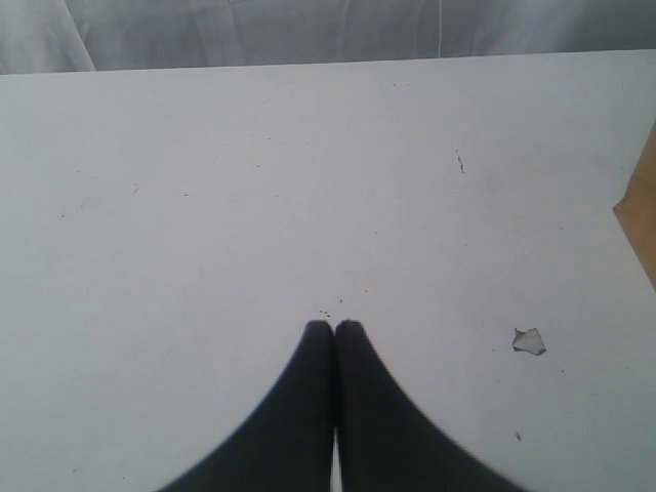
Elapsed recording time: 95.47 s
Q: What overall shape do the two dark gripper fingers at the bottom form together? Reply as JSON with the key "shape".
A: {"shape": "triangle"}
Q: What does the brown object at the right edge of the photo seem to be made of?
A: It seems to be made of cardboard.
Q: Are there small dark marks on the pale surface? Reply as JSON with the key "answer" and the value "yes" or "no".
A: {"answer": "yes"}
Q: Checking: how far is the spot near column 641, row 215 from my camera right now?
A: 39.7 cm
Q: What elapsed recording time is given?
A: The elapsed recording time is 95.47 s.
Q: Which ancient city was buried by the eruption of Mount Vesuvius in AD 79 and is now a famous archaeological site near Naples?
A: The city was Pompeii.
